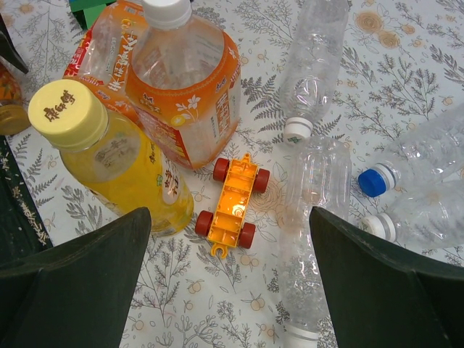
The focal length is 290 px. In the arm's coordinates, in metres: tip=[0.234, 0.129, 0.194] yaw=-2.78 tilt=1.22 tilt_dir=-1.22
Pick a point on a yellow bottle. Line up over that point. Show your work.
Yellow bottle: at (110, 156)
Where the gripper would land: (229, 248)
Error right in the picture ≈ -0.063 m
Error up in the picture ≈ 0.028 m
Picture right, in the arm's axes = (cos(yaw), sin(yaw)) = (cos(-2.78), sin(-2.78)) = (-0.935, -0.354)
Picture up, in the arm's axes = (-sin(yaw), cos(yaw)) = (0.354, -0.935)
Move = error right × picture right + error up × picture up = -0.063 × (-0.935, -0.354) + 0.028 × (0.354, -0.935) = (0.069, -0.004) m
Target = tip + move = (0.234, 0.129) + (0.069, -0.004) = (0.303, 0.125) m
Length of the move = √(0.069² + (-0.004)²) = 0.069 m
Lined up before the move (within 0.02 m)? 0.069 ≥ 0.02, so no
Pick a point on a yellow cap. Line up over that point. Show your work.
Yellow cap: at (67, 114)
Where the gripper would land: (229, 248)
Error right in the picture ≈ -0.072 m
Error up in the picture ≈ 0.036 m
Picture right, in the arm's axes = (cos(yaw), sin(yaw)) = (cos(-2.78), sin(-2.78)) = (-0.935, -0.354)
Picture up, in the arm's axes = (-sin(yaw), cos(yaw)) = (0.354, -0.935)
Move = error right × picture right + error up × picture up = -0.072 × (-0.935, -0.354) + 0.036 × (0.354, -0.935) = (0.080, -0.008) m
Target = tip + move = (0.234, 0.129) + (0.080, -0.008) = (0.314, 0.121) m
Length of the move = √(0.080² + (-0.008)²) = 0.080 m
Lined up before the move (within 0.02 m)? 0.080 ≥ 0.02, so no
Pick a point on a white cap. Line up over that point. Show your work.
White cap: at (167, 14)
Where the gripper would land: (229, 248)
Error right in the picture ≈ -0.038 m
Error up in the picture ≈ 0.119 m
Picture right, in the arm's axes = (cos(yaw), sin(yaw)) = (cos(-2.78), sin(-2.78)) = (-0.935, -0.354)
Picture up, in the arm's axes = (-sin(yaw), cos(yaw)) = (0.354, -0.935)
Move = error right × picture right + error up × picture up = -0.038 × (-0.935, -0.354) + 0.119 × (0.354, -0.935) = (0.078, -0.098) m
Target = tip + move = (0.234, 0.129) + (0.078, -0.098) = (0.312, 0.031) m
Length of the move = √(0.078² + (-0.098)²) = 0.125 m
Lined up before the move (within 0.02 m)? 0.125 ≥ 0.02, so no
